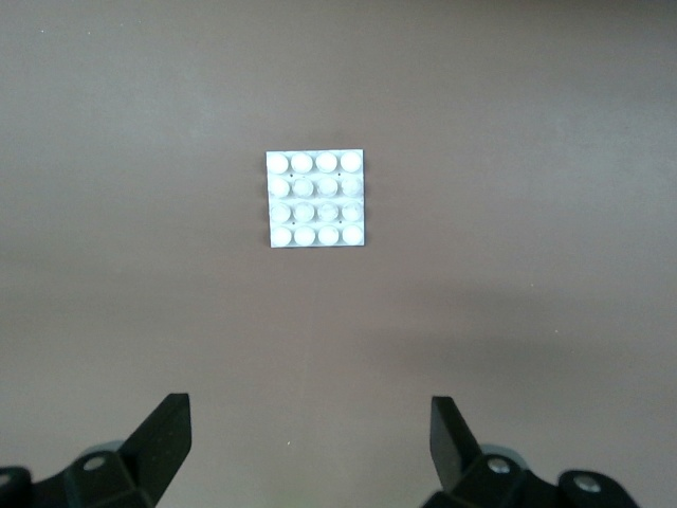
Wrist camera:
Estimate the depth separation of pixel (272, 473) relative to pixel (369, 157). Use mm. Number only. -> 84
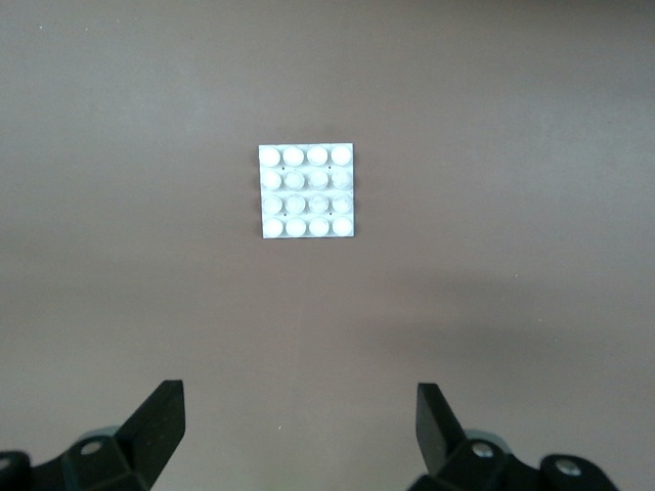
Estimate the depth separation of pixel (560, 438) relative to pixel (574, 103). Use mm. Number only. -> 89
